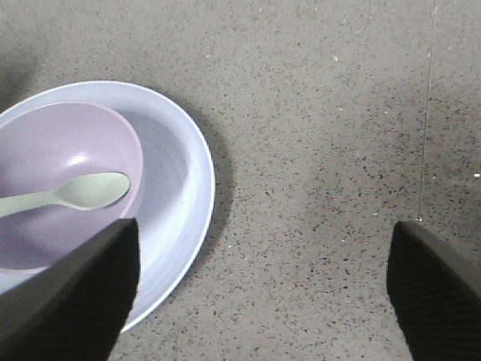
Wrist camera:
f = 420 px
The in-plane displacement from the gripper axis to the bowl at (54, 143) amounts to 6.8 inches left and 2.1 inches down.
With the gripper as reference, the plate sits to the left.
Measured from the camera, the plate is 13.1 inches away.
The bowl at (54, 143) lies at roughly 13.7 inches from the camera.
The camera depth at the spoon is 13.0 inches.
